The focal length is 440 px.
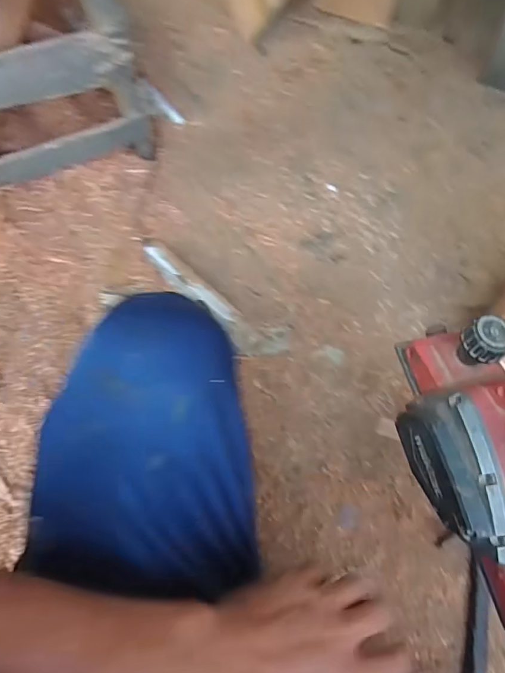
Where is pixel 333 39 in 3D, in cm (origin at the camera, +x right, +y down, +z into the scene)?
(20.4, -71.3, 114.1)

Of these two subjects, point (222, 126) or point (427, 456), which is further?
point (222, 126)

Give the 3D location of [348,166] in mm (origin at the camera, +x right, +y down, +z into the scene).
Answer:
(206, -350, 948)

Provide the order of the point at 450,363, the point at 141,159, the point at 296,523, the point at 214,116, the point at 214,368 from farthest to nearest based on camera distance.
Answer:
the point at 214,116 > the point at 141,159 > the point at 296,523 > the point at 450,363 > the point at 214,368

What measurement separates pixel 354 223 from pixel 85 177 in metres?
0.51

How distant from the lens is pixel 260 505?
642 mm

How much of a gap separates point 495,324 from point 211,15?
1237 mm

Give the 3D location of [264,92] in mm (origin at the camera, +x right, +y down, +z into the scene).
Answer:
(34, -537, 1050)

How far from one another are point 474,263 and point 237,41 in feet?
2.50

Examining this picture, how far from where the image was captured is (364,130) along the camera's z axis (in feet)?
3.31

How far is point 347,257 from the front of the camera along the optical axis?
0.83 m

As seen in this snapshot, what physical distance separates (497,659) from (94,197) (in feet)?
3.35

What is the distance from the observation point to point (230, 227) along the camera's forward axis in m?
0.87

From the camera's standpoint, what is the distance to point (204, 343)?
308 millimetres

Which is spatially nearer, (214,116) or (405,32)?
(214,116)

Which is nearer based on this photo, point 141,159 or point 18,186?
point 18,186

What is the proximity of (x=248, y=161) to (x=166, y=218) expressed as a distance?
0.22 m

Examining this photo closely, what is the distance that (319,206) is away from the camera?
89.5 centimetres

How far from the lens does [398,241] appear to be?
0.84m

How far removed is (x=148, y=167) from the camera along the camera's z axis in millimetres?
921

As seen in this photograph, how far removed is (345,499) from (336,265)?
424mm

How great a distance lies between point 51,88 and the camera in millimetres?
724

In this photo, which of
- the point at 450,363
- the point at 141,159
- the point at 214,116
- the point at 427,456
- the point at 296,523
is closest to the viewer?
the point at 427,456
